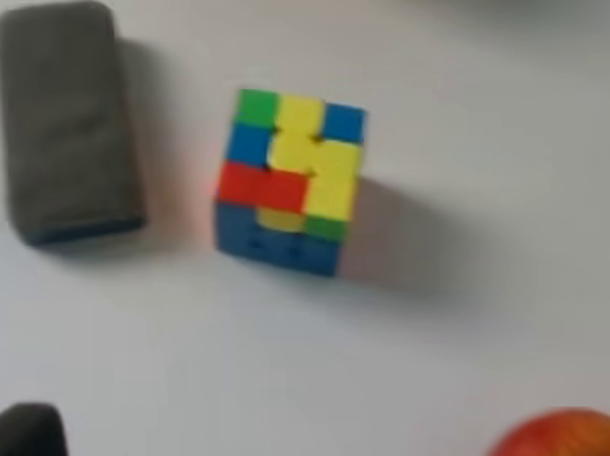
whats the distance to the cube from the gripper fingers
I need it in centimeters. Answer in JSON.
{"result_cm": 28.8}
After a 60 cm push forward along its pointing axis, is the end effector still shy of the block? Answer in JSON.
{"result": false}
Before grasping the block, should you move the gripper right? Answer in JSON.
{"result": false}
